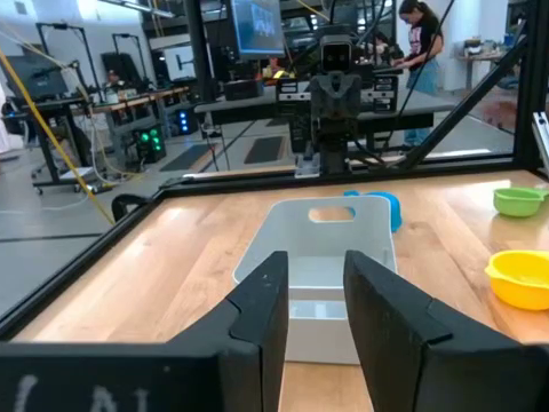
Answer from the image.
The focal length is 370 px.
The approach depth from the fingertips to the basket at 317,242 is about 32.9 centimeters.
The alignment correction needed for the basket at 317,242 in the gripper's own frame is 3.2 centimeters to the right and 14.2 centimeters down.
